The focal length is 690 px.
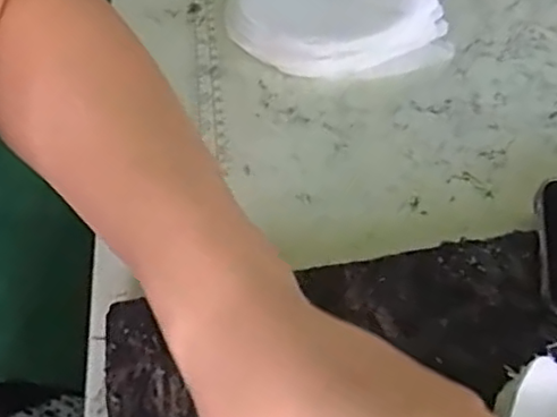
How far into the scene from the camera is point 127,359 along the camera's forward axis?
305 millimetres

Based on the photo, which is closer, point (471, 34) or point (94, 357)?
point (94, 357)

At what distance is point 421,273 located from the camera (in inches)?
12.66

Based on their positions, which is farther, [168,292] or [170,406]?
[170,406]

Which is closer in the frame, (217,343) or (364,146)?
(217,343)

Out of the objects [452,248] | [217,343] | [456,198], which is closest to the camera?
[217,343]

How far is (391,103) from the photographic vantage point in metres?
0.416

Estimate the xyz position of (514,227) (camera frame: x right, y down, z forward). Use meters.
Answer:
(0.115, 0.009, 0.335)

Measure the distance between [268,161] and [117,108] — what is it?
0.468 feet

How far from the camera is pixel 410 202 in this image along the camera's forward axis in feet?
1.214

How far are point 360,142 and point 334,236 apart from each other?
72 mm

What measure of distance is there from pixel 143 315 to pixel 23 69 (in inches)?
4.64

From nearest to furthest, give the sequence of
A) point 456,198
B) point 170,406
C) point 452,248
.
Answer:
point 170,406
point 452,248
point 456,198

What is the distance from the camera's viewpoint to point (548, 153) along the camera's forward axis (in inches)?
15.29

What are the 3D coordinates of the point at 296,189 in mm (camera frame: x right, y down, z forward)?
(10, -11, 380)

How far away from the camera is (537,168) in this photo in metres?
0.381

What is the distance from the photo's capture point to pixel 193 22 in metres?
0.475

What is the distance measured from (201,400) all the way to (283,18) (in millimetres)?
285

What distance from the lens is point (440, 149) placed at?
39.1 cm

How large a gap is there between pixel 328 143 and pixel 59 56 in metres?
0.174

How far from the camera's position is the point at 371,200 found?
373 mm

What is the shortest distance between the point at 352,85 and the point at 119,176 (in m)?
0.216

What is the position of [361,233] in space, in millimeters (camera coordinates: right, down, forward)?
(43, 13, 354)
